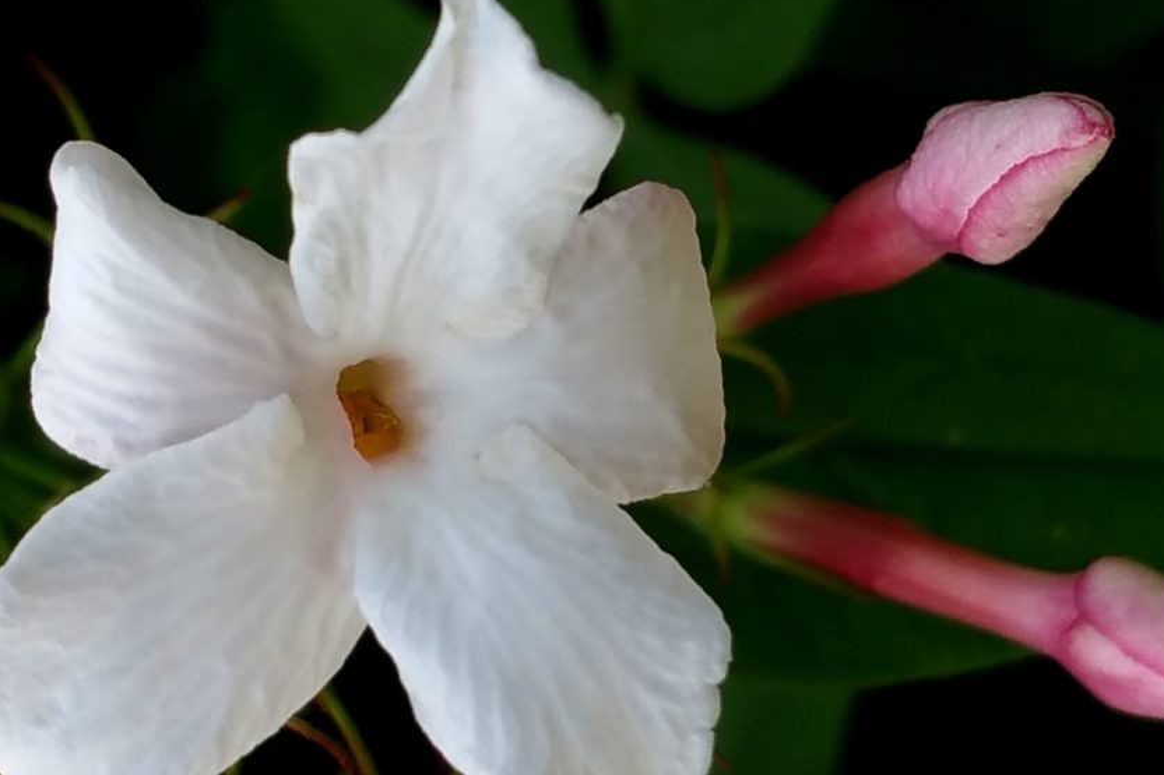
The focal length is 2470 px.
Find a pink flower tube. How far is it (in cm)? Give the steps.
Pixel: (936, 204)
Edges: (718, 321), (1107, 112)
Apparent size = sqrt((1107 - 718)^2 + (321 - 112)^2) = 442 px
Actual size ≈ 1.3 cm
Depth = focal length * actual size / apparent size = 2470 * 1.3 / 442 = 7.3 cm
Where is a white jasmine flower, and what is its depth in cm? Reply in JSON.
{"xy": [370, 462], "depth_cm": 7.5}
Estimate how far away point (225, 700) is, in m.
0.070
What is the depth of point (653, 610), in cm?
7.1
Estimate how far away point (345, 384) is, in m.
0.076
